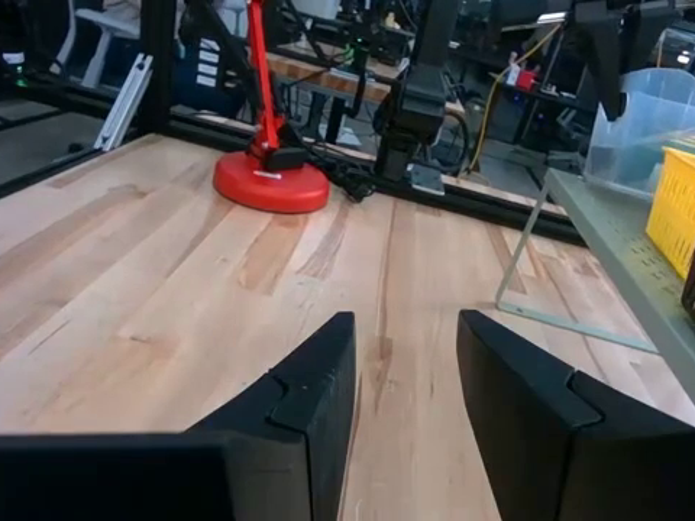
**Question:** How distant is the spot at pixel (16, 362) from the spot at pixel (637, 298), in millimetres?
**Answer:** 362 millimetres

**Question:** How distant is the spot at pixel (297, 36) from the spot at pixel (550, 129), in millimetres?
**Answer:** 2590 millimetres

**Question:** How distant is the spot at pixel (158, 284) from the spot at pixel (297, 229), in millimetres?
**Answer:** 183 millimetres

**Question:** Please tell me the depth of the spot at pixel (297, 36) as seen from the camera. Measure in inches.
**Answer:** 74 inches

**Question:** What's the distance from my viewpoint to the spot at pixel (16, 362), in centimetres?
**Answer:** 30 centimetres

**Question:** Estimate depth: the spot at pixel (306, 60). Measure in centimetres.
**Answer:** 165 centimetres

